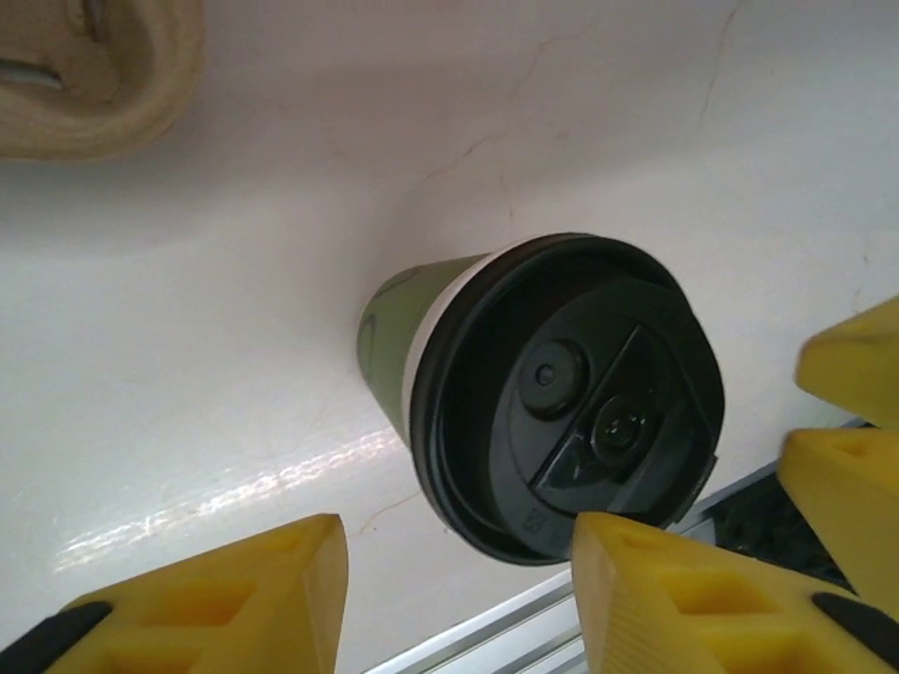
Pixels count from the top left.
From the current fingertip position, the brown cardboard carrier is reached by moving 11.8 centimetres to the left, 7.2 centimetres up and 13.0 centimetres forward.
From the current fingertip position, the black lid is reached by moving 2.7 centimetres to the right, 0.2 centimetres up and 4.5 centimetres forward.
